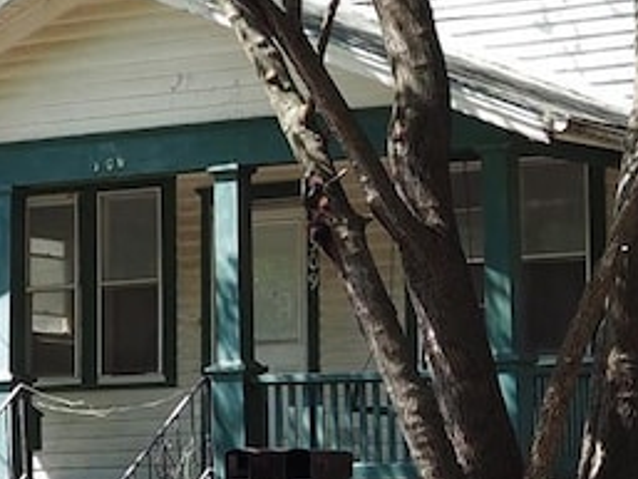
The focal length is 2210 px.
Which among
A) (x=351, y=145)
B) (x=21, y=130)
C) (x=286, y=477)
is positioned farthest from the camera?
(x=21, y=130)

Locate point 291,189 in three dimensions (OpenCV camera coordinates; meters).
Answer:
(-0.24, -0.44, 19.68)

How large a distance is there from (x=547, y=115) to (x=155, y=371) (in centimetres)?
607

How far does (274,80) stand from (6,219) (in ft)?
16.7

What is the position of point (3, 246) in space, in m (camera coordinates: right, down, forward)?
(-2.55, 0.06, 18.13)

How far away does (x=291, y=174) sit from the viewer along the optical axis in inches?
768

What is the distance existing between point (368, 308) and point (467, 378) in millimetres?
743

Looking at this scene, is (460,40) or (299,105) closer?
(299,105)

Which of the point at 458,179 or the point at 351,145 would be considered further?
the point at 458,179

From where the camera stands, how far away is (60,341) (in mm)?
20569

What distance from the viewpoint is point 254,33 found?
44.8 feet

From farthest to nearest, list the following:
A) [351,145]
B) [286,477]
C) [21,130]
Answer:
[21,130], [286,477], [351,145]

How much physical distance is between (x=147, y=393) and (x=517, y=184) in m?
5.21

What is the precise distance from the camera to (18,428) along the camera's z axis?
1792 cm

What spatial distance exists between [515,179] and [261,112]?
220 cm

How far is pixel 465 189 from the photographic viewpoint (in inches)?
744

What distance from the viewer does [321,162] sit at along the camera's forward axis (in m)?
13.3

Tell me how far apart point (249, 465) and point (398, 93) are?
9.80 ft

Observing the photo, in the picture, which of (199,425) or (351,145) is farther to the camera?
(199,425)

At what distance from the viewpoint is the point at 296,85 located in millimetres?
13724

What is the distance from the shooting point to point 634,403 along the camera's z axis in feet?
45.6

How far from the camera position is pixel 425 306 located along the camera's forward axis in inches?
528

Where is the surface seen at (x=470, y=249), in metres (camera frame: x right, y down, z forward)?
(1.28, 0.09, 18.72)
